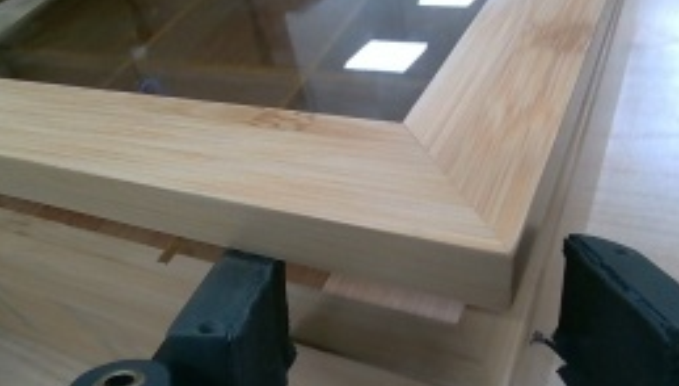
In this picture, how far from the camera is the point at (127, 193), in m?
0.096
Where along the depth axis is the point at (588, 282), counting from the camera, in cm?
8.4
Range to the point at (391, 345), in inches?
3.5
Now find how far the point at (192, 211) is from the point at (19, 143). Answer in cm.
4.5
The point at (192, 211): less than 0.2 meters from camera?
Yes
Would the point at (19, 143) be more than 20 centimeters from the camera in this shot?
No
